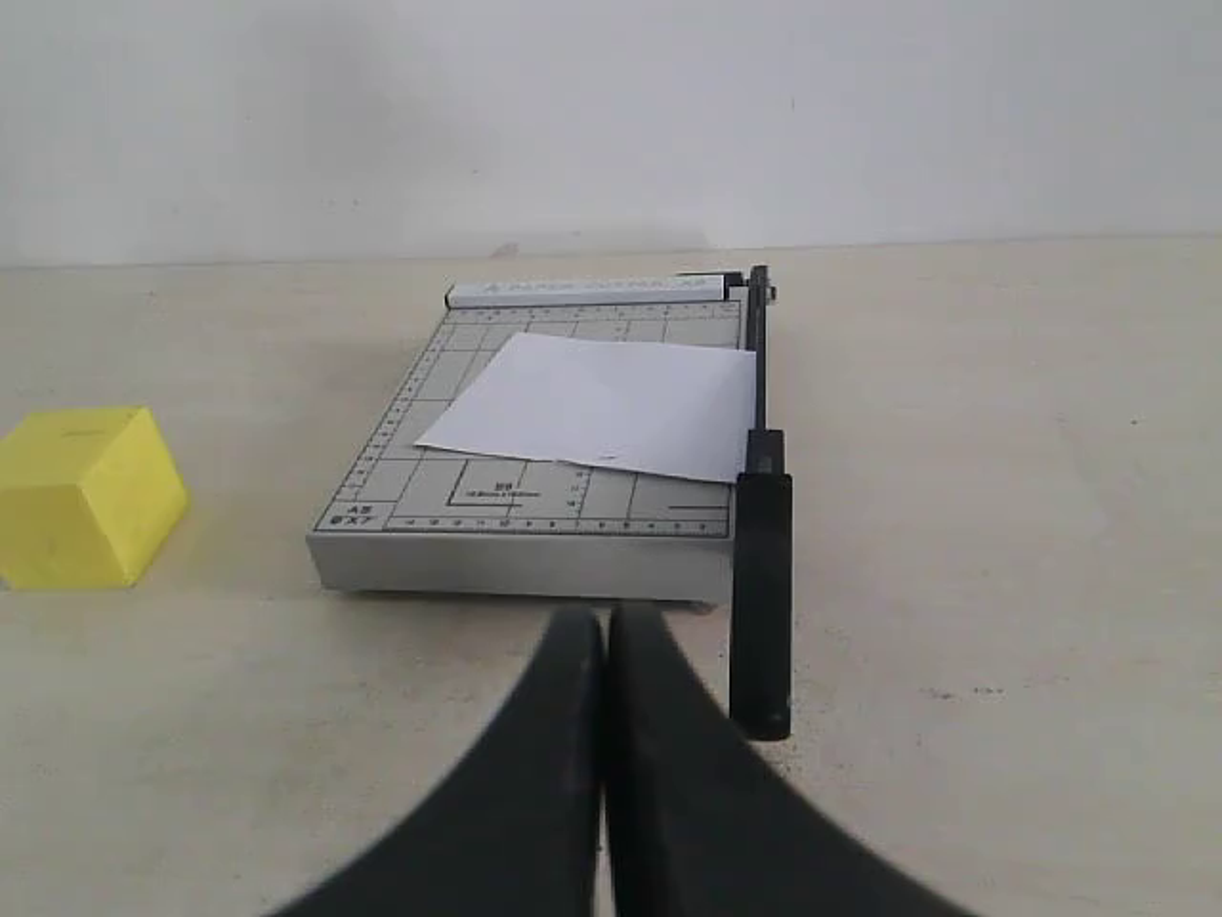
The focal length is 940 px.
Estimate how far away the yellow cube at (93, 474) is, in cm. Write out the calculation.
True size ≈ 8.3 cm
Edge pixels: (93, 409), (93, 587)
Apparent size = 587 − 409 = 178 px
Distance from the camera = focal length × true size / apparent size = 940 × 8.3 / 178 = 43.8 cm
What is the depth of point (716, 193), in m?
0.66
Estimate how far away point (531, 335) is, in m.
0.52
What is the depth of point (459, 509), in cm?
39.6
